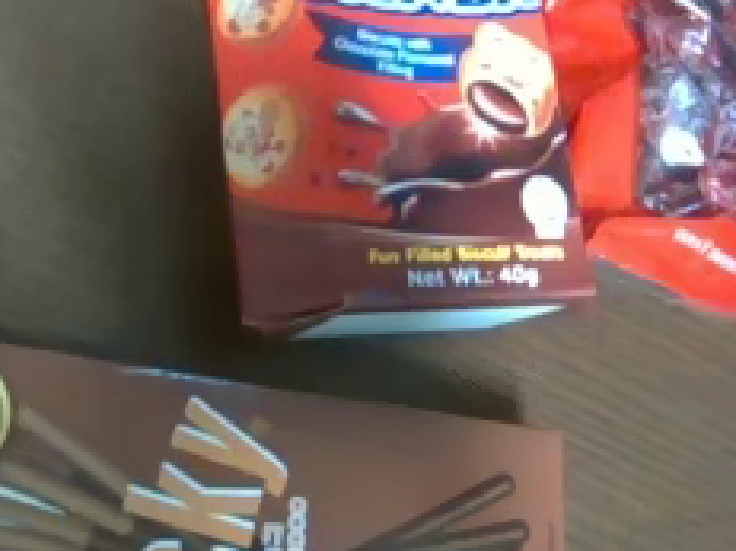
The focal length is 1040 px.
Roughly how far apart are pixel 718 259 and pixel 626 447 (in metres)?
0.051

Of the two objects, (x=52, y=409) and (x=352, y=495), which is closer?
(x=52, y=409)

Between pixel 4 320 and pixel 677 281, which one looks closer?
pixel 4 320

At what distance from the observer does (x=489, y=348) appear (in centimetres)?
26.2

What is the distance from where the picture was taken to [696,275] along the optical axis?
26.0cm

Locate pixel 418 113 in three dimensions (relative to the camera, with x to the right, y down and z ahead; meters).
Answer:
(0.009, -0.033, 0.217)

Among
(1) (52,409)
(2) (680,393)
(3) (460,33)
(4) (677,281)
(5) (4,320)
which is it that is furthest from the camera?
(2) (680,393)

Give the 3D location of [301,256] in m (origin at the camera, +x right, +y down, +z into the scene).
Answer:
(-0.014, -0.004, 0.206)

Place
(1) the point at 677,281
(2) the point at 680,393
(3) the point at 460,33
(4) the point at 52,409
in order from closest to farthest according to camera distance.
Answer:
(4) the point at 52,409 < (3) the point at 460,33 < (1) the point at 677,281 < (2) the point at 680,393

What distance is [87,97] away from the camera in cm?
22.6

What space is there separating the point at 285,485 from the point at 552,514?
6.2 cm

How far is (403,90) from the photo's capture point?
217 mm

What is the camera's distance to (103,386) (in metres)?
0.189

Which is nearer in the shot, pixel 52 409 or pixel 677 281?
pixel 52 409

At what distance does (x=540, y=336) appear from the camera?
0.270 metres

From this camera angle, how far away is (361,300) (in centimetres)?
20.2

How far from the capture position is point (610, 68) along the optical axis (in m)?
0.267

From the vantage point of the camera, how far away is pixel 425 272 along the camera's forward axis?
0.209m

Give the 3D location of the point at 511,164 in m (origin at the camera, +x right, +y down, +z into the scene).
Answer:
(0.028, -0.023, 0.225)

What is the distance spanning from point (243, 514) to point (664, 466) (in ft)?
0.415

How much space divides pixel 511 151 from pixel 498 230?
0.72 inches

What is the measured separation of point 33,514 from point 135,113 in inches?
3.80

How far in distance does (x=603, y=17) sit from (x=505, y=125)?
0.201ft
